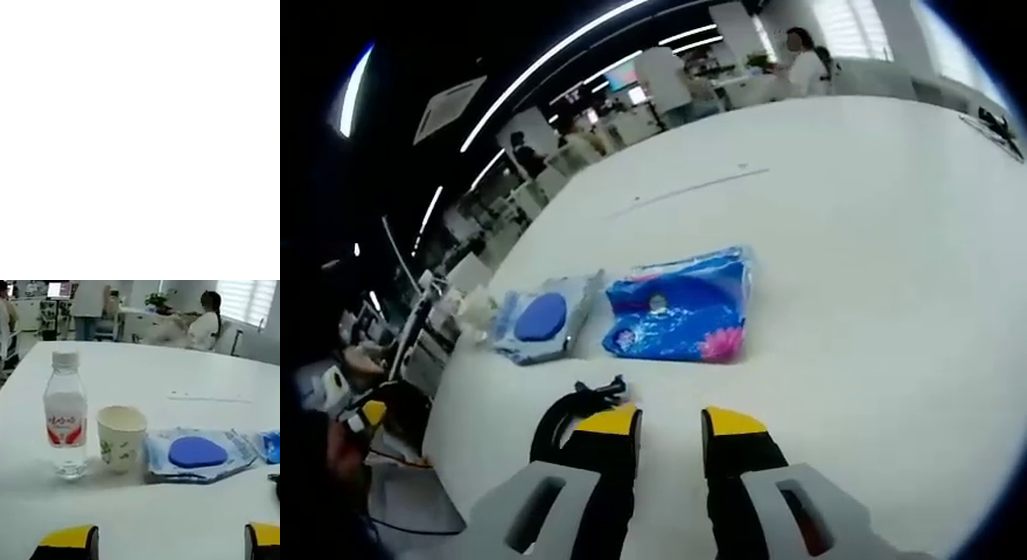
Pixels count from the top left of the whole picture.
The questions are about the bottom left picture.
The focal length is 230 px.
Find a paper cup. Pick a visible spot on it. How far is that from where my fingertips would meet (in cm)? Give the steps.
Where the fingertips would meet: at (167, 514), depth ≈ 12.4 cm
Paper cup: at (121, 438), depth ≈ 29.4 cm
Forward = object depth - fingertip depth = 29.4 - 12.4 = 17.0 cm
Right of the fingertips ≈ -6.2 cm
Down from the fingertips ≈ -3.5 cm
Straight-line distance = √(forward² + right² + down²) = √(17.0² + (-6.2)² + (-3.5)²) = 18.4 cm
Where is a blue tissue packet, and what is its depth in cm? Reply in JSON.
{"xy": [279, 445], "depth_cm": 47.7}
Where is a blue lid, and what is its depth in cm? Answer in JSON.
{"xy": [194, 454], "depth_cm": 39.3}
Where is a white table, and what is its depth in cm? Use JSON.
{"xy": [175, 525], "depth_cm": 27.4}
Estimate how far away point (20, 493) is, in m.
0.254
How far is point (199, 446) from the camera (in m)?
0.415
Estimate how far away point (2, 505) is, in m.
0.228
